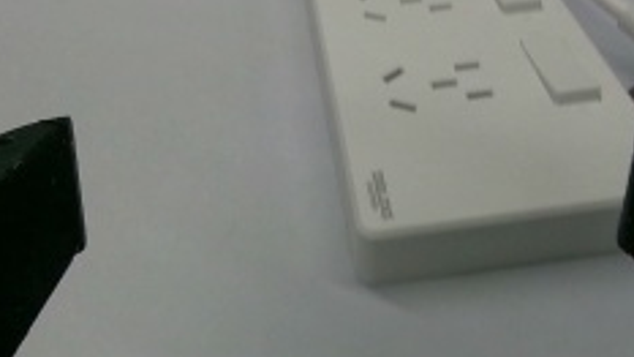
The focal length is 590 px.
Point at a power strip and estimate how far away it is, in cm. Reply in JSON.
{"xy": [485, 115], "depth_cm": 17.0}
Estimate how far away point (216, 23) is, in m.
0.252
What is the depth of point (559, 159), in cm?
15.6
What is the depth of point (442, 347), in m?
0.149
